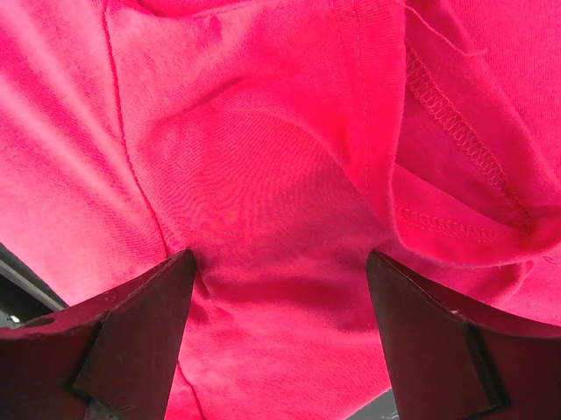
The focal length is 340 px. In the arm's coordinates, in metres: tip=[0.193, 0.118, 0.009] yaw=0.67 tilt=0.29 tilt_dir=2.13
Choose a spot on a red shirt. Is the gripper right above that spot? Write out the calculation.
Red shirt: at (272, 174)
Where the gripper would land: (279, 258)
Error right in the image ≈ -0.002 m
Error up in the image ≈ 0.042 m
Image right, in the arm's axes = (cos(yaw), sin(yaw)) = (cos(0.67), sin(0.67)) = (0.784, 0.621)
Image up, in the arm's axes = (-sin(yaw), cos(yaw)) = (-0.621, 0.784)
Move = error right × image right + error up × image up = -0.002 × (0.784, 0.621) + 0.042 × (-0.621, 0.784) = (-0.028, 0.032) m
Target = tip + move = (0.193, 0.118) + (-0.028, 0.032) = (0.165, 0.150) m
Length of the move = √((-0.028)² + 0.032²) = 0.043 m
Lined up (within 0.02 m)? 0.043 ≥ 0.02, so no
